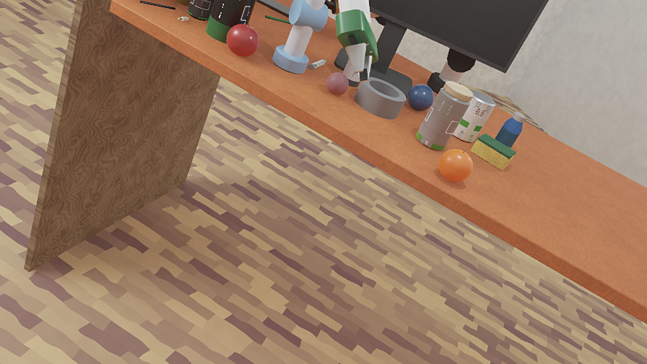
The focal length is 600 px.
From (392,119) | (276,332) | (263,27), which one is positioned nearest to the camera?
(392,119)

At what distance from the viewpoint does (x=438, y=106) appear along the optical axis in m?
1.278

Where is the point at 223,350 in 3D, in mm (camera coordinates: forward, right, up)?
(1768, -296, -499)

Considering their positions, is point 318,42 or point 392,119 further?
point 318,42

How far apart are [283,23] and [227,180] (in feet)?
3.336

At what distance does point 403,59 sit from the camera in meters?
1.848

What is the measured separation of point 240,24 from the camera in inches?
51.40

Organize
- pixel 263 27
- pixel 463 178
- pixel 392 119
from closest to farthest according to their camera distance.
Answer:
pixel 463 178, pixel 392 119, pixel 263 27

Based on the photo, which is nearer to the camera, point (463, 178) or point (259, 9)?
point (463, 178)

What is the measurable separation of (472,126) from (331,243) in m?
1.147

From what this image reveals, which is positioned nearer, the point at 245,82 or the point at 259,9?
the point at 245,82

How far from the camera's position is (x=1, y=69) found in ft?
8.389

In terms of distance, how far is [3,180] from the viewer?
6.551 ft

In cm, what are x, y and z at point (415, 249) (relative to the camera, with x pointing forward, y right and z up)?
(267.1, 41.2, -30.2)

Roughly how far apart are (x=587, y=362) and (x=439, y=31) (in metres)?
1.669

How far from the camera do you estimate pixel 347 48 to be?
1092 mm

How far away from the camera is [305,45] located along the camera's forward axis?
1.357 metres

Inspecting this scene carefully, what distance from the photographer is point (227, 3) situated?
1317mm

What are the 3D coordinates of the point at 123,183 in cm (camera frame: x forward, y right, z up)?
(194.6, -65.0, -0.4)

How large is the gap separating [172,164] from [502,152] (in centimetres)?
127.7

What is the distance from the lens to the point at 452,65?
5.418 ft

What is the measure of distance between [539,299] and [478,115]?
63.95 inches

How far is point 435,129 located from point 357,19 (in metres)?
0.344
